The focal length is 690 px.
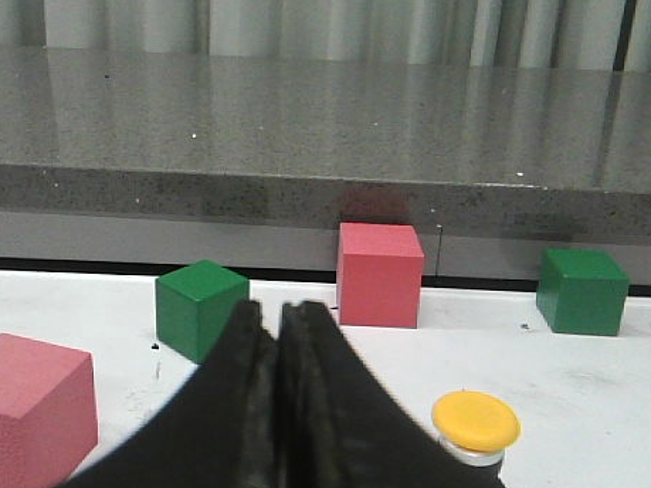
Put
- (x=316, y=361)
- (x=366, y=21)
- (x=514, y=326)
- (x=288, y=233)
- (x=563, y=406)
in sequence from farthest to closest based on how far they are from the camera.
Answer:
(x=366, y=21) → (x=288, y=233) → (x=514, y=326) → (x=563, y=406) → (x=316, y=361)

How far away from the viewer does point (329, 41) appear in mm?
1126

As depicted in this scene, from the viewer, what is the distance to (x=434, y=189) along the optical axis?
56.7 cm

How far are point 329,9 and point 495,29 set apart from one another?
276 millimetres

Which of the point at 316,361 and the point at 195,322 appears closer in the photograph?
the point at 316,361

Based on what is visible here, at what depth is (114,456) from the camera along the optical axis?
2.80 inches

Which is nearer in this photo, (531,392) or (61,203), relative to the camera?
(531,392)

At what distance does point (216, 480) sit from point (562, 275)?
0.50 meters

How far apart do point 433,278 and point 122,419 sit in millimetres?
294

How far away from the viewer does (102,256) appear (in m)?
0.60

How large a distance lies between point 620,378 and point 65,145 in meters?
0.48

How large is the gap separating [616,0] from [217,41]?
647 mm

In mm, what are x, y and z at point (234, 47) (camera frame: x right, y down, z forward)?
(-150, -325, 1128)

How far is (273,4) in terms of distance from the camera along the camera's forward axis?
3.726 feet

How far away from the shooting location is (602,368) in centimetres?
50.6

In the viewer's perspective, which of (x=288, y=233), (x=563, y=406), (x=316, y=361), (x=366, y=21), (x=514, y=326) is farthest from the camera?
(x=366, y=21)

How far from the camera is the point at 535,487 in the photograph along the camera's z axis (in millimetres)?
395

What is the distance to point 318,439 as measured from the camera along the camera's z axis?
3.15 inches

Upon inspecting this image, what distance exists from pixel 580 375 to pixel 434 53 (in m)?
0.78

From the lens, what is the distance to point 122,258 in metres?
0.60

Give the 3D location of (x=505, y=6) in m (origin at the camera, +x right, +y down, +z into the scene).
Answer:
(0.296, -0.391, 1.144)

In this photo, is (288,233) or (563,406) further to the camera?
(288,233)

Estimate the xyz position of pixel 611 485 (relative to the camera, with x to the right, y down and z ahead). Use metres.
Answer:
(0.154, 0.130, 0.400)
